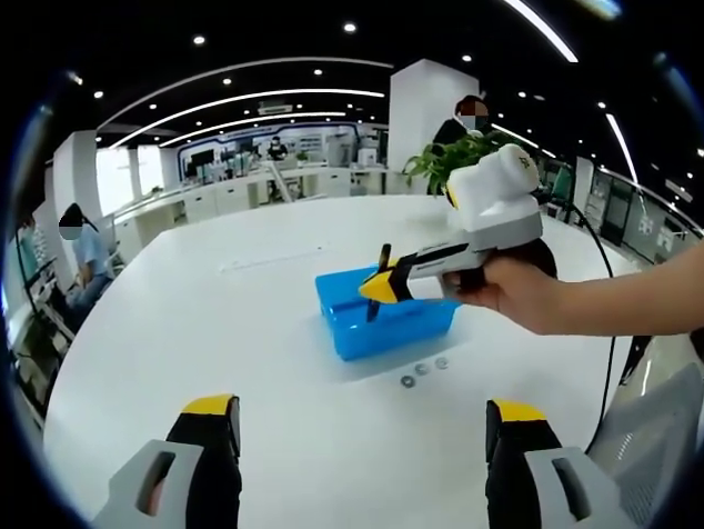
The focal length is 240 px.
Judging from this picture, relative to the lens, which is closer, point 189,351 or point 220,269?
point 189,351

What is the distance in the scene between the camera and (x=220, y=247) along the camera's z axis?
0.583 m

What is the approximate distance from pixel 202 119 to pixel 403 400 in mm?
6168

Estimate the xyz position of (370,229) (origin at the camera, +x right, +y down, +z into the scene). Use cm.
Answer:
(5.2, -9.9, 66.0)

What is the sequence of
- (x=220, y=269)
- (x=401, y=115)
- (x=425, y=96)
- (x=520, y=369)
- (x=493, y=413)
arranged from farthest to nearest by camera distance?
(x=401, y=115) → (x=425, y=96) → (x=220, y=269) → (x=520, y=369) → (x=493, y=413)

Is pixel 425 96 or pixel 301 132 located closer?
pixel 425 96

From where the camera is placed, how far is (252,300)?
14.35 inches

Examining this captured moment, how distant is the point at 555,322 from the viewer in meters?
0.134

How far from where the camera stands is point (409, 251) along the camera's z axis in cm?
52.4

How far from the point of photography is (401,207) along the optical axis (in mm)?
906

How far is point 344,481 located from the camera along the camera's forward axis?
131mm

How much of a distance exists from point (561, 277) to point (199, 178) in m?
5.732

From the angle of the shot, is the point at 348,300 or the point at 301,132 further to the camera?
the point at 301,132

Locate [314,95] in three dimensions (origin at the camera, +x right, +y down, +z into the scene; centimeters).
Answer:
(-82.9, -362.6, 400.2)

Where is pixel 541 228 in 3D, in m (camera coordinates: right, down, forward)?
(0.141, -0.031, 0.133)

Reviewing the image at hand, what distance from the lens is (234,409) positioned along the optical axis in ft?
0.275

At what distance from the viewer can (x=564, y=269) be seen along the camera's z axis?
46.4 centimetres

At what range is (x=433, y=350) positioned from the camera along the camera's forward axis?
266 mm

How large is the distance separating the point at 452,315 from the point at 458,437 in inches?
6.24

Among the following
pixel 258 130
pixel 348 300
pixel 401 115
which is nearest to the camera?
pixel 348 300

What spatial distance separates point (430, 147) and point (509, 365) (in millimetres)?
658

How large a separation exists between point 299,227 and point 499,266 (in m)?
0.612

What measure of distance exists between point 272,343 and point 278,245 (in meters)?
0.341
